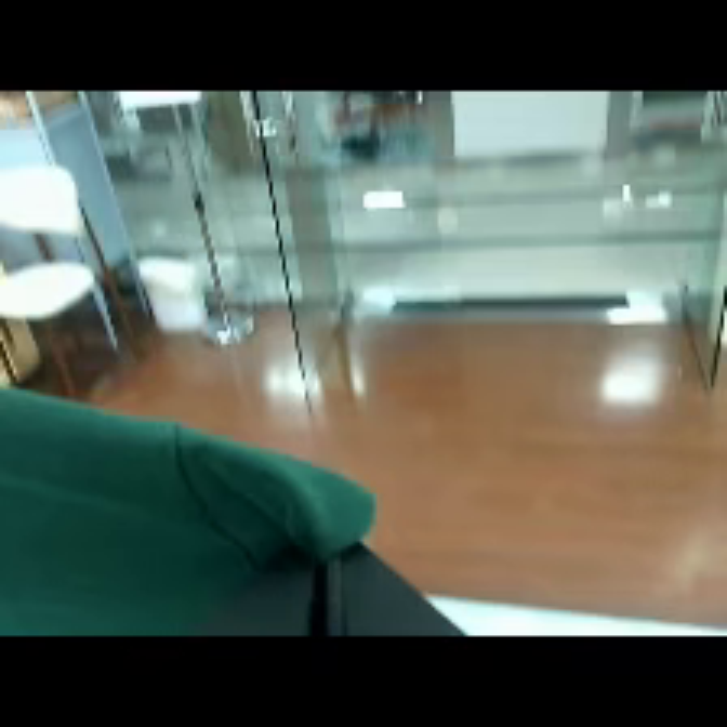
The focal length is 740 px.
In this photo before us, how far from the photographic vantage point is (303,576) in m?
0.16
